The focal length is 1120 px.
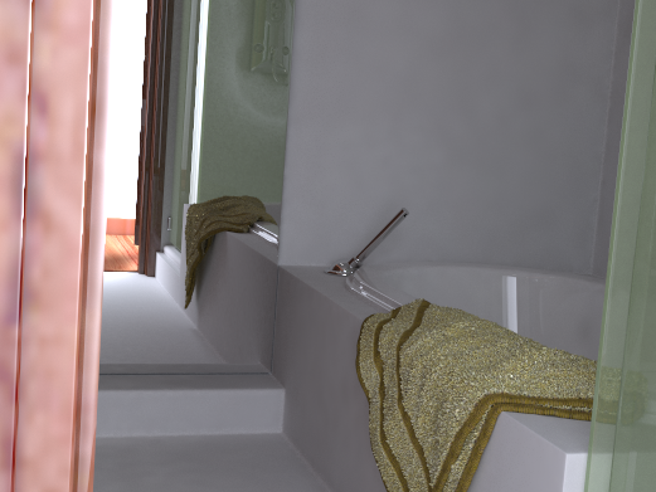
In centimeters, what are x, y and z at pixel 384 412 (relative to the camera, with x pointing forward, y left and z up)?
(220, -11, -33)

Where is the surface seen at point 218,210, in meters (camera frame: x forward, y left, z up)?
(3.19, 0.31, 0.10)

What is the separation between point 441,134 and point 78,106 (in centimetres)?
297

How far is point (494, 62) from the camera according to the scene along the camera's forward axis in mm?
3389

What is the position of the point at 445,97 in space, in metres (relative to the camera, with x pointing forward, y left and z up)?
(3.36, -0.35, 0.45)

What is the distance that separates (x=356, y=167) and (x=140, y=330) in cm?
78

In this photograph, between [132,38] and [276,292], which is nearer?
[132,38]

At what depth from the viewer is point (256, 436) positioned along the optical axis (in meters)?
3.12

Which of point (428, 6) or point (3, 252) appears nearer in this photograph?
point (3, 252)

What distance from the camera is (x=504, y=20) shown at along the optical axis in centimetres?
338

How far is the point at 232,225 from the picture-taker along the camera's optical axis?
10.5 feet

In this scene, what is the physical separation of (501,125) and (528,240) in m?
0.38

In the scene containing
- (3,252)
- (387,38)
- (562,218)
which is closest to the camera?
(3,252)

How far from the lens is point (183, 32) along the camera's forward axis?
10.2ft

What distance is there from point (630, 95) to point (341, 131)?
1801 mm

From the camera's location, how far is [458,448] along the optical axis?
1899mm

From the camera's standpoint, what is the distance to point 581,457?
5.30 feet

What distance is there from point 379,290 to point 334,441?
383 mm

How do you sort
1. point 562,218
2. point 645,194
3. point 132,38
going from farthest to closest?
point 562,218 > point 132,38 > point 645,194

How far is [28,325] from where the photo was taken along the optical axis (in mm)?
456

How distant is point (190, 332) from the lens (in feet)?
10.6

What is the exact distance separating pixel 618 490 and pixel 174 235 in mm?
1842

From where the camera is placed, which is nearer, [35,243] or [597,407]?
[35,243]
